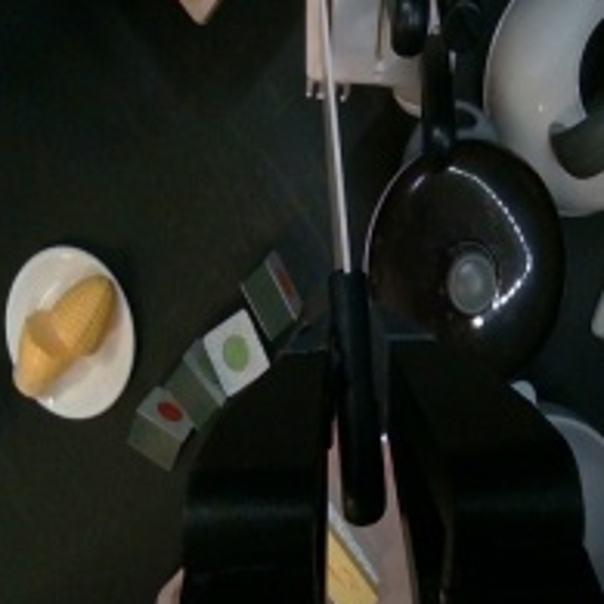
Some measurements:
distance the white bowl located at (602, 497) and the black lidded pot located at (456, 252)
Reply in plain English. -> approx 0.183 metres
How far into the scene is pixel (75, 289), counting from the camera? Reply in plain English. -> 0.352 metres, roughly.
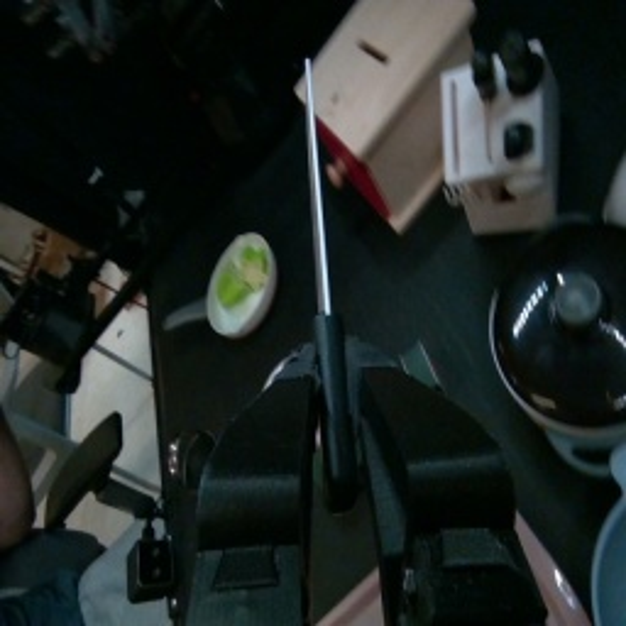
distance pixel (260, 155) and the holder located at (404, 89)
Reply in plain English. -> approx 0.378 metres
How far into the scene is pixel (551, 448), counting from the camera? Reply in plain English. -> 0.298 metres, roughly.
